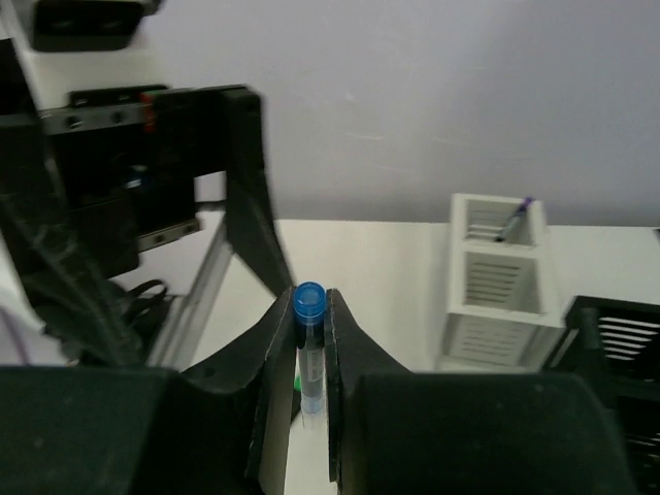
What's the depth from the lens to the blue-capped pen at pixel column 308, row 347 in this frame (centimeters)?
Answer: Looks like 13.3 cm.
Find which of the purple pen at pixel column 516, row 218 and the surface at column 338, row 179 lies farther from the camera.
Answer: Looks like the surface at column 338, row 179.
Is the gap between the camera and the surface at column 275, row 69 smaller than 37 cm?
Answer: no
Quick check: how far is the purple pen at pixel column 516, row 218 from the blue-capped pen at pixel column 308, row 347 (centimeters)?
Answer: Just about 44.0 cm.
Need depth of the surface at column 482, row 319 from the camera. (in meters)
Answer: 0.400 m or so.
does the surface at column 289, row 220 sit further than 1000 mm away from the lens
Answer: no
